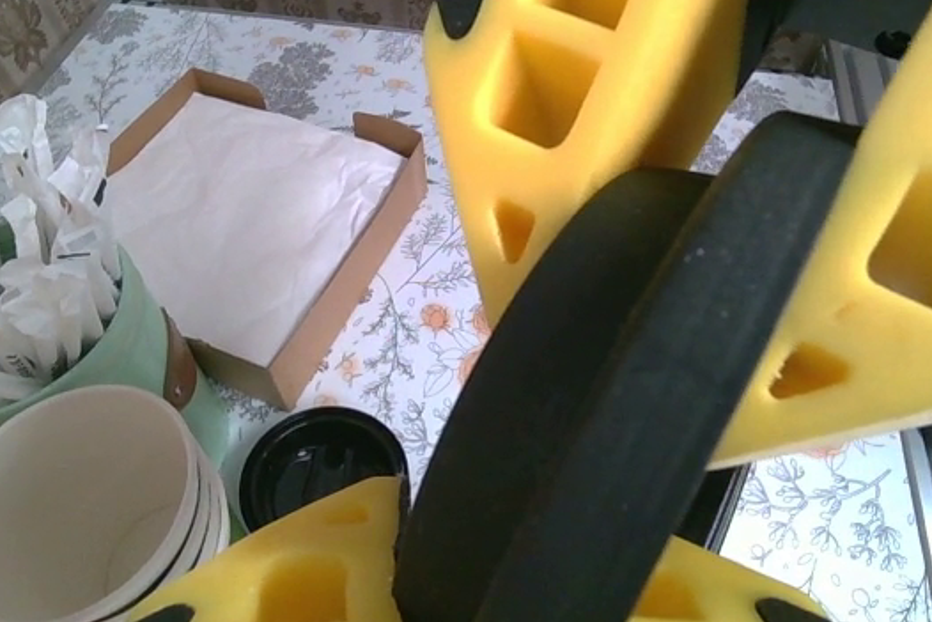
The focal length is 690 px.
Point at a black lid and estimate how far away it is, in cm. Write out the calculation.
Position in the image: (321, 449)
Edges: (240, 484), (388, 430)
Size in the image = √((388 − 240)² + (484 − 430)²) = 158 px
True size ≈ 8.4 cm
Distance = focal length × true size / size in the image = 690 × 8.4 / 158 = 36.7 cm
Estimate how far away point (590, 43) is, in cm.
6.8
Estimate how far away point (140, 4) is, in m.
0.724
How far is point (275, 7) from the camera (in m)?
0.759
